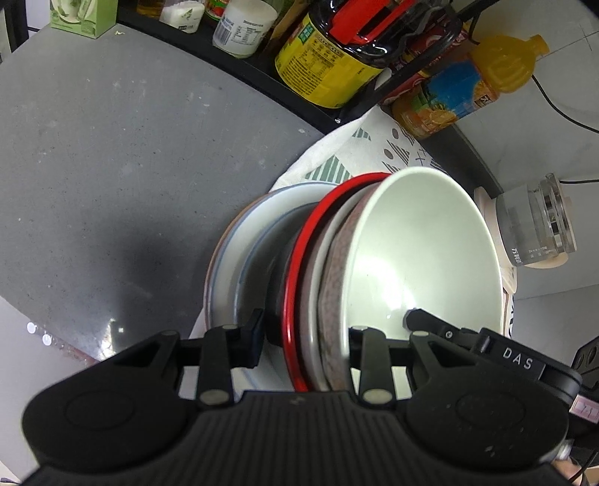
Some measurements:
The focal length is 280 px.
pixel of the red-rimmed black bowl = (292,283)
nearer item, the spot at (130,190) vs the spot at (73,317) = spot at (73,317)
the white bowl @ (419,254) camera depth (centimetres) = 20.1
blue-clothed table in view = No
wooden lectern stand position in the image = No wooden lectern stand in view
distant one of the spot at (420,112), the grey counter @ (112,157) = spot at (420,112)
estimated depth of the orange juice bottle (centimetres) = 28.7
